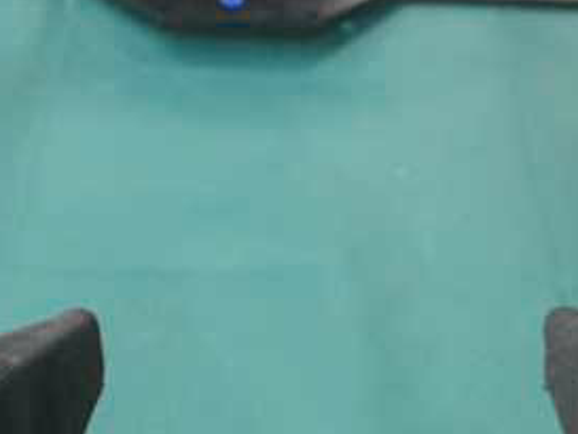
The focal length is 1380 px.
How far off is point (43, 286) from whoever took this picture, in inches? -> about 21.9in
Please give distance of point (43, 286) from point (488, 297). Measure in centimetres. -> about 18.1cm
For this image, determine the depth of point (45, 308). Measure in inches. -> about 21.5in
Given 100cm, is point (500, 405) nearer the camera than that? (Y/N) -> Y
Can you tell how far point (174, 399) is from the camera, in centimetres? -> about 51.0cm
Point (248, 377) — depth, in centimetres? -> about 52.2cm
